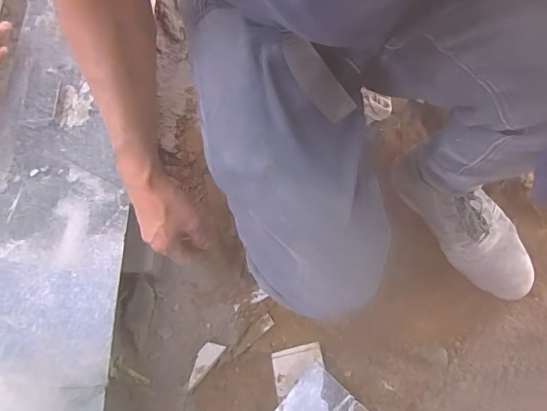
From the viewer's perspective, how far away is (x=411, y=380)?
557mm

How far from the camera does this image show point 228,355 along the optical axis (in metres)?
0.631

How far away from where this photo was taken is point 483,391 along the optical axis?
21.23 inches

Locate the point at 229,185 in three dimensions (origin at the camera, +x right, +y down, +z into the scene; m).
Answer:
(-0.042, -0.020, 0.406)

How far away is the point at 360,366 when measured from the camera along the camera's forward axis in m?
0.590

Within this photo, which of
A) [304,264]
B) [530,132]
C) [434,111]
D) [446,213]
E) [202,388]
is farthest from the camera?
[434,111]

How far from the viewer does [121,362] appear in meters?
0.630

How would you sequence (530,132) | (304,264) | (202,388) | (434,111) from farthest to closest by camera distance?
(434,111)
(202,388)
(304,264)
(530,132)

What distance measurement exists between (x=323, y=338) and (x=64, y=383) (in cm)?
35.5

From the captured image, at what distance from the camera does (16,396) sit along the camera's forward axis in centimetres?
54.2

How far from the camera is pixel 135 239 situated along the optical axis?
628mm

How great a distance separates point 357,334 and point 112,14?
524 mm

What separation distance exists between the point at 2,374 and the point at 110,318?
0.465ft

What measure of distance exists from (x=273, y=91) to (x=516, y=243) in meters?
0.446

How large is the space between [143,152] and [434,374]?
1.626 feet

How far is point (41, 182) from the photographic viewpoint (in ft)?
2.130

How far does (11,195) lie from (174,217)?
311 millimetres

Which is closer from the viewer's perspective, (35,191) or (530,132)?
(530,132)

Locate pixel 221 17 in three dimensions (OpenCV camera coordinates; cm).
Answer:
(-5.0, -19.0, 41.0)

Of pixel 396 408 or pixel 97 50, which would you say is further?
pixel 396 408

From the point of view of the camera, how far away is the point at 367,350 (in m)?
0.596

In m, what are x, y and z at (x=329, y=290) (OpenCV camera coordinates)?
(0.054, 0.080, 0.369)

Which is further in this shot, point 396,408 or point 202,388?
point 202,388
